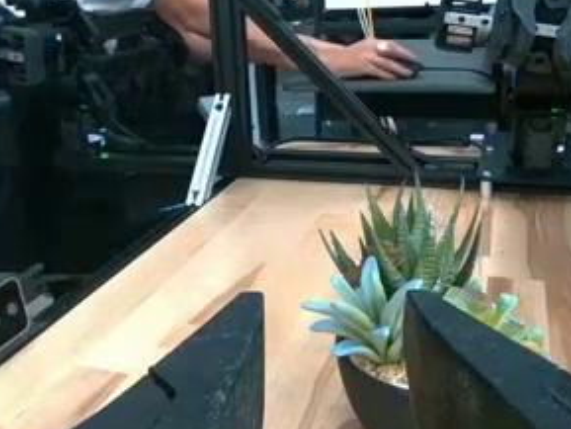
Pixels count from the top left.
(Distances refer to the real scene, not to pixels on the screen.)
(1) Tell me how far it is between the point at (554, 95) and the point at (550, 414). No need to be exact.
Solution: They're about 680 millimeters apart.
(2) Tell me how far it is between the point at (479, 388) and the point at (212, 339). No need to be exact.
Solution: They're about 33 millimeters apart.
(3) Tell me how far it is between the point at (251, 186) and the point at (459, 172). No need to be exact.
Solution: They're about 246 millimeters apart.
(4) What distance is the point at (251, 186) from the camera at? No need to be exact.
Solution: Estimated at 787 millimeters.
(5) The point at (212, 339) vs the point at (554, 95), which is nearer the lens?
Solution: It's the point at (212, 339).
